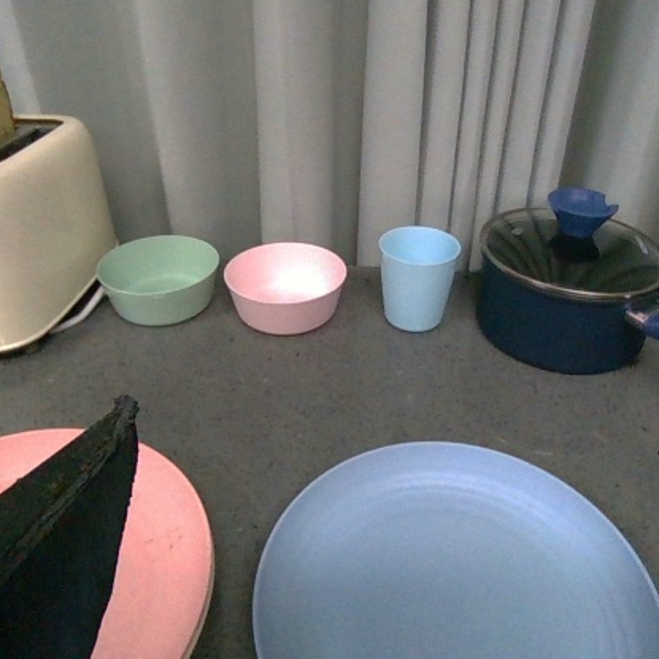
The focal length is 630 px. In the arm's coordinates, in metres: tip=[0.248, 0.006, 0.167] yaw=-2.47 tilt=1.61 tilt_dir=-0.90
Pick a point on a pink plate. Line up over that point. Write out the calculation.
Pink plate: at (154, 618)
Spot straight below the gripper: below the picture
Offset right in the picture ≈ -0.116 m
Offset up in the picture ≈ 0.139 m
Picture right, in the arm's axes = (cos(yaw), sin(yaw)) = (cos(-2.47), sin(-2.47)) = (-0.783, -0.622)
Picture up, in the arm's axes = (-sin(yaw), cos(yaw)) = (0.622, -0.783)
Move = offset right × picture right + offset up × picture up = -0.116 × (-0.783, -0.622) + 0.139 × (0.622, -0.783) = (0.177, -0.037) m
Target = tip + move = (0.248, 0.006) + (0.177, -0.037) = (0.425, -0.031) m
Length of the move = √(0.177² + (-0.037)²) = 0.181 m
Lined up before the move (within 0.02 m)? 0.181 ≥ 0.02, so no
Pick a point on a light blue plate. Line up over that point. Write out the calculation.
Light blue plate: at (423, 548)
Spot straight below the gripper: below the picture
Offset right in the picture ≈ 0.036 m
Offset up in the picture ≈ 0.192 m
Picture right, in the arm's axes = (cos(yaw), sin(yaw)) = (cos(-2.47), sin(-2.47)) = (-0.783, -0.622)
Picture up, in the arm's axes = (-sin(yaw), cos(yaw)) = (0.622, -0.783)
Move = offset right × picture right + offset up × picture up = 0.036 × (-0.783, -0.622) + 0.192 × (0.622, -0.783) = (0.091, -0.173) m
Target = tip + move = (0.248, 0.006) + (0.091, -0.173) = (0.339, -0.167) m
Length of the move = √(0.091² + (-0.173)²) = 0.195 m
Lined up before the move (within 0.02 m)? 0.195 ≥ 0.02, so no
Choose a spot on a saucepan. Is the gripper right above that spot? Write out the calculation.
Saucepan: at (574, 286)
Spot straight below the gripper: below the picture
Offset right in the picture ≈ 0.175 m
Offset up in the picture ≈ 0.374 m
Picture right, in the arm's axes = (cos(yaw), sin(yaw)) = (cos(-2.47), sin(-2.47)) = (-0.783, -0.622)
Picture up, in the arm's axes = (-sin(yaw), cos(yaw)) = (0.622, -0.783)
Move = offset right × picture right + offset up × picture up = 0.175 × (-0.783, -0.622) + 0.374 × (0.622, -0.783) = (0.096, -0.402) m
Target = tip + move = (0.248, 0.006) + (0.096, -0.402) = (0.344, -0.396) m
Length of the move = √(0.096² + (-0.402)²) = 0.413 m
Lined up (within 0.02 m)? 0.413 ≥ 0.02, so no
